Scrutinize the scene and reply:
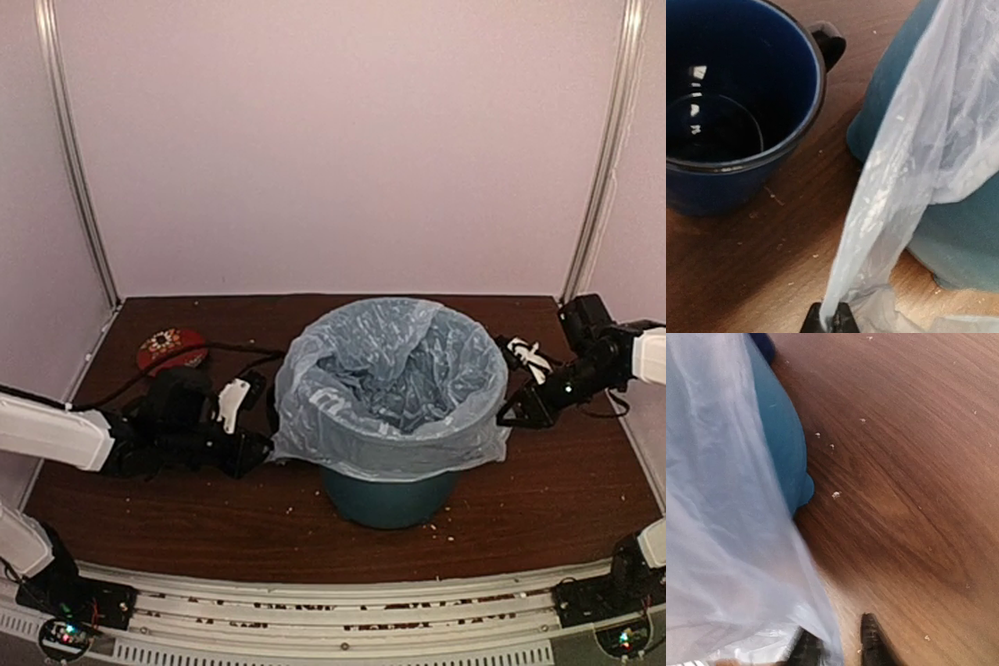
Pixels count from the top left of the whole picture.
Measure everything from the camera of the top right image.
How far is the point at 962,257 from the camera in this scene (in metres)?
0.134

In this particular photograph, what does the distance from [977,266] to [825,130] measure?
0.132 m

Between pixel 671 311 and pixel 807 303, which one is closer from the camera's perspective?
pixel 671 311

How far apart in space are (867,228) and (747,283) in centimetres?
9.7

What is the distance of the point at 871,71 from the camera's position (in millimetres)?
253

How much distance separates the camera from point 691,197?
11.0cm

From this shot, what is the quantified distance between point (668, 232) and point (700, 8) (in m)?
0.115

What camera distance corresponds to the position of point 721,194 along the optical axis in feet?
0.358

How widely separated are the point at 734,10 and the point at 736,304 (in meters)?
0.148

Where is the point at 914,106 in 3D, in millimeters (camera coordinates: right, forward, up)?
(24, 84, 17)

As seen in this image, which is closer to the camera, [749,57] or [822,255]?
[749,57]

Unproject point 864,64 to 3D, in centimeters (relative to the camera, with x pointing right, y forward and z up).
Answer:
(2.9, 25.3, 8.9)

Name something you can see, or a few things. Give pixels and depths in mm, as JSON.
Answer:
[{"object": "dark blue mug", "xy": [711, 97], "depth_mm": 171}]

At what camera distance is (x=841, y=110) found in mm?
223

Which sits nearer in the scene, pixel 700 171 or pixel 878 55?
pixel 700 171

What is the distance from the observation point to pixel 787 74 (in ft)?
0.441

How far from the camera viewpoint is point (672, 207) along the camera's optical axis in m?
0.140

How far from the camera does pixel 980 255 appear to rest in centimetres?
12.3
